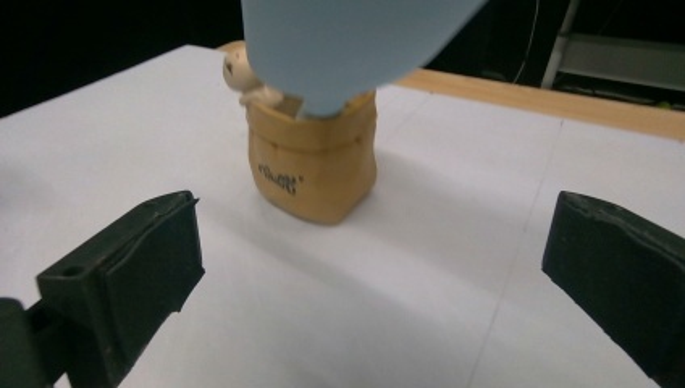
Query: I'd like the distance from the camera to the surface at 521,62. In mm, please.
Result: 1436 mm
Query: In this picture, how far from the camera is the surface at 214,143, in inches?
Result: 12.3 in
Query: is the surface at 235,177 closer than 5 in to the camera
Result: No
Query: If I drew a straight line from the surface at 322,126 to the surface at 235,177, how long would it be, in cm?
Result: 12.0 cm
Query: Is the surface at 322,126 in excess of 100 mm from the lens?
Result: Yes
